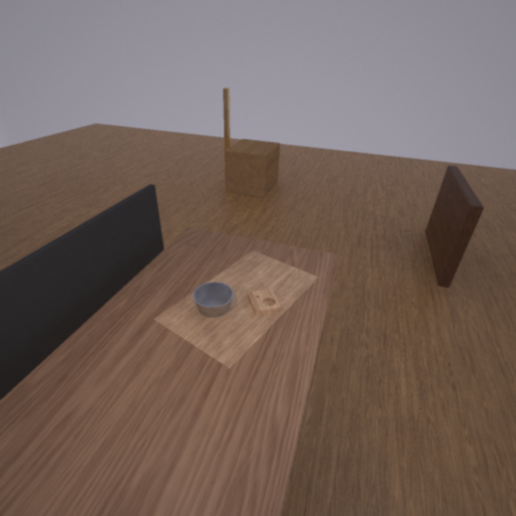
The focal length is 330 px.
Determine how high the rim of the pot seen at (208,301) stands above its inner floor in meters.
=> 0.039
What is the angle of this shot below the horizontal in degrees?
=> 33
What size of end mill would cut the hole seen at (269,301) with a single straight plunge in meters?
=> 0.034
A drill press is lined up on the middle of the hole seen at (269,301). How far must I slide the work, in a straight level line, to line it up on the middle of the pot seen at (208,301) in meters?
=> 0.141
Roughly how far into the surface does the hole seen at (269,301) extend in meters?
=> 0.011
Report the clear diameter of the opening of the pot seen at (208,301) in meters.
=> 0.095
